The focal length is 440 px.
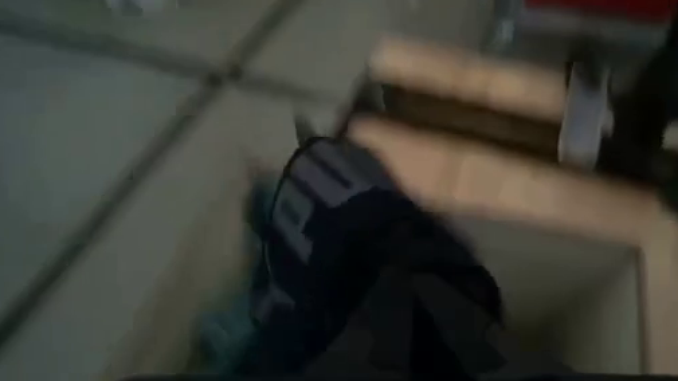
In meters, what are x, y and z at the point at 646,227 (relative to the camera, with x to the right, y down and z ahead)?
(0.373, 0.044, 0.494)

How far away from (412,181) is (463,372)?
0.512 metres

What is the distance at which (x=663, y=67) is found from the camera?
17.71 inches

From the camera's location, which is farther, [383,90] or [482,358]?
[383,90]

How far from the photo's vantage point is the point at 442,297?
0.274ft

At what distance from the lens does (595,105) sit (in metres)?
0.592

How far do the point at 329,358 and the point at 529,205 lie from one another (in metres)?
0.525

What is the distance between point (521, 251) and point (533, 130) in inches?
14.41

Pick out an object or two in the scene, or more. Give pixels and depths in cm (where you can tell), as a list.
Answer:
- black garment [383, 274]
- box [557, 302]: 30.5 cm

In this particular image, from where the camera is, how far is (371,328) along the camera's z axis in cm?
7.1

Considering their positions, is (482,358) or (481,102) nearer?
(482,358)

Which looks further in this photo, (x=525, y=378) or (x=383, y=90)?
(x=383, y=90)

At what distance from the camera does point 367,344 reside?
0.213 ft

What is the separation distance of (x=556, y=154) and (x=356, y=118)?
284mm

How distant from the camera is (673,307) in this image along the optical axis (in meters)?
0.432

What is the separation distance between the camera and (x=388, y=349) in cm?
6.3

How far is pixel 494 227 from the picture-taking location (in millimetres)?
289

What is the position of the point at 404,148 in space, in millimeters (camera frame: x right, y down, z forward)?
(92, -58, 602)
